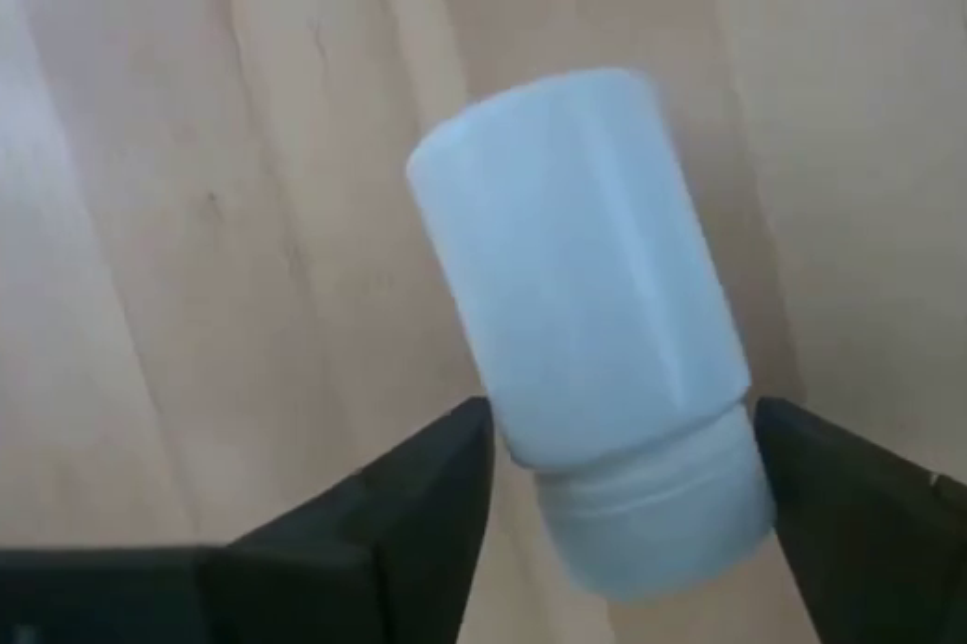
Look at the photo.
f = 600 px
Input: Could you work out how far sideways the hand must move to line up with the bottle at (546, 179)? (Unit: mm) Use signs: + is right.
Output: -14
